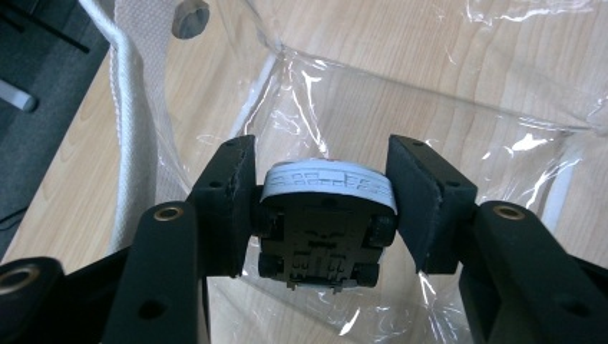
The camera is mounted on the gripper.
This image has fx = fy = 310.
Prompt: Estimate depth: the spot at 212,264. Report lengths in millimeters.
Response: 83 millimeters, roughly.

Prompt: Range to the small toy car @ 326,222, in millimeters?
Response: Looks like 98 millimeters.

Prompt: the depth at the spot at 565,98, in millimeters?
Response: Depth: 220 millimeters.

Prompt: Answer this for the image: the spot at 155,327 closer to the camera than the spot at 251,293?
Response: yep

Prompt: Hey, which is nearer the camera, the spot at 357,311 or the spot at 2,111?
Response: That's the spot at 357,311.

